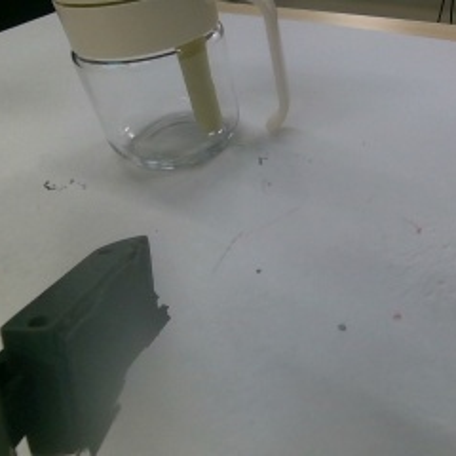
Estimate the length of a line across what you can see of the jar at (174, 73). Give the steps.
Physical size: about 7.8 cm
Opposite edges: (86, 90), (226, 64)
Size in the image = sqrt((226 - 86)^2 + (90 - 64)^2) = 142 px
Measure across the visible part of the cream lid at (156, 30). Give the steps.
Physical size: about 6.9 cm
Opposite edges: (65, 30), (209, 30)
Size in the image = 209 - 65 = 144 px
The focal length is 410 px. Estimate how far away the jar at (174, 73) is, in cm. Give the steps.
Distance = focal length * physical size / size in the image = 410 * 7.8 / 142 = 22.5 cm
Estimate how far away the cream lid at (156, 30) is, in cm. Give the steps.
Distance = focal length * physical size / size in the image = 410 * 6.9 / 144 = 19.6 cm
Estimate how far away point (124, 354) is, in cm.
7.8
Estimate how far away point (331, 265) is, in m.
0.185
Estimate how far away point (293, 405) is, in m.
0.140
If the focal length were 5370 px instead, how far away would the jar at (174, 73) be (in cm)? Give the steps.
Distance = focal length * physical size / size in the image = 5370 * 7.8 / 142 = 295.0 cm
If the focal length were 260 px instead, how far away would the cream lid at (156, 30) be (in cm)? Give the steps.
Distance = focal length * physical size / size in the image = 260 * 6.9 / 144 = 12.5 cm
